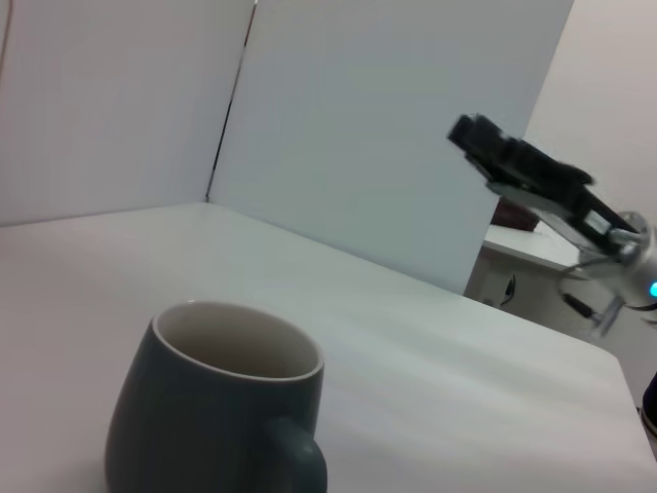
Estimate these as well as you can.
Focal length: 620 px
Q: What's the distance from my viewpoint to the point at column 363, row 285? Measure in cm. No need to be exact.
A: 74
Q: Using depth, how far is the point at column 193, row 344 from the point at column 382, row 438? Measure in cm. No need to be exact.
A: 16
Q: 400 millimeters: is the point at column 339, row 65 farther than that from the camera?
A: yes
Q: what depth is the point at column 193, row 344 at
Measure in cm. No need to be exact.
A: 31
